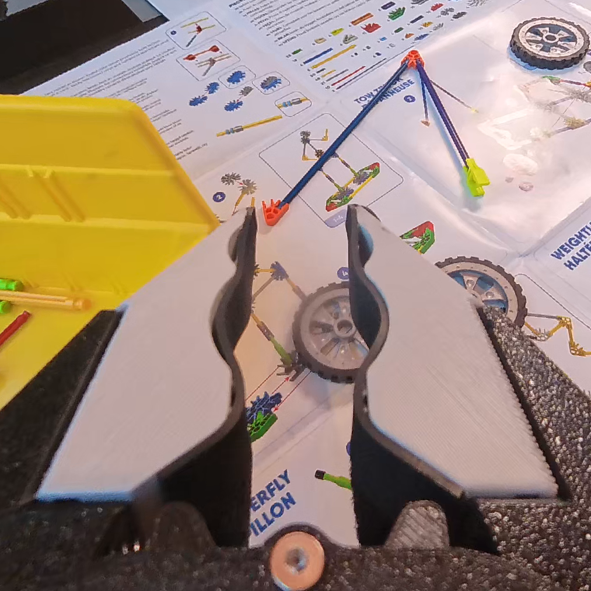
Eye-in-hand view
which nearer the spot at 334,209 or the spot at 411,86	the spot at 334,209
depth to the spot at 268,73	29.6 cm
camera range to the spot at 539,478	6.6 cm
the spot at 11,233 distance from lens	19.8 cm
greater camera distance (the spot at 569,209, the spot at 135,146)	the spot at 569,209
